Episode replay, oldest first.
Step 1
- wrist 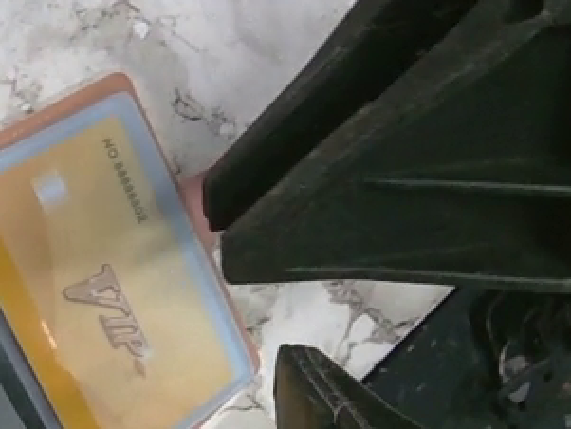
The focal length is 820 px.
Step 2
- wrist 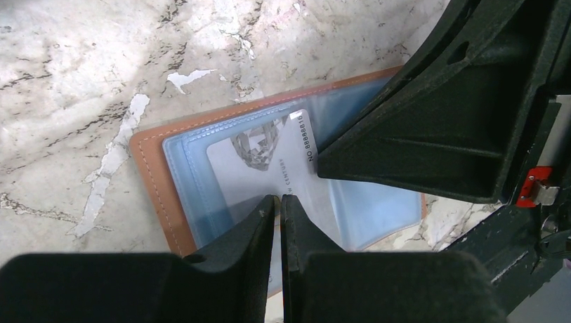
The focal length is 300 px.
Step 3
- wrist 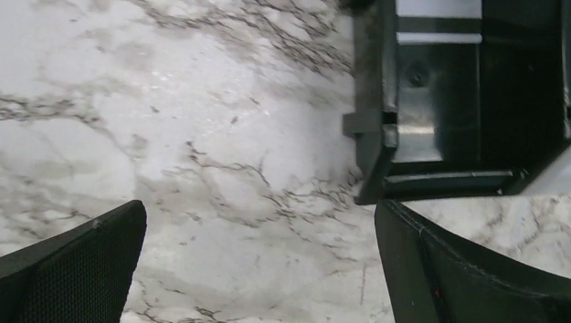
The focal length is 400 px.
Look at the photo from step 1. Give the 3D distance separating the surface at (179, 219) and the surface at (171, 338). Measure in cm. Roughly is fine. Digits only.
3
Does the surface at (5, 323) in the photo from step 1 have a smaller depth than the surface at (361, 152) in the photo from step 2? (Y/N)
N
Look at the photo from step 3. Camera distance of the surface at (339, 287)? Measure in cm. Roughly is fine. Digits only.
30
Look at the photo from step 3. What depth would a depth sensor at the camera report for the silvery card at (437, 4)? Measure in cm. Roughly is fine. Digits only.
29
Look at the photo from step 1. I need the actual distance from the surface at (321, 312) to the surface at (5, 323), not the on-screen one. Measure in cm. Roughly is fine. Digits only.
14
